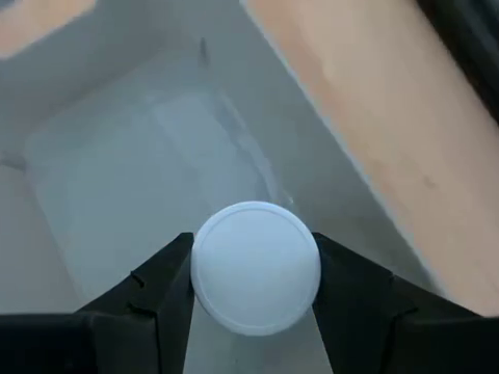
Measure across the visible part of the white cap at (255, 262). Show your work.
Real span ≈ 3.3 cm
Edge pixels: (255, 202), (255, 335)
Apparent span = 335 − 202 = 133 px
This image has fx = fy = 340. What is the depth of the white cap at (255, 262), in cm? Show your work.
Depth = focal length × real span ÷ apparent span = 340 × 3.3 ÷ 133 = 8.4 cm
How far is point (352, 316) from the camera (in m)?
0.07
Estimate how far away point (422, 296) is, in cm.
6.4
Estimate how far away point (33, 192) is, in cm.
18.9
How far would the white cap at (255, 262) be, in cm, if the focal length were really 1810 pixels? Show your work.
Depth = focal length × real span ÷ apparent span = 1810 × 3.3 ÷ 133 = 44.9 cm
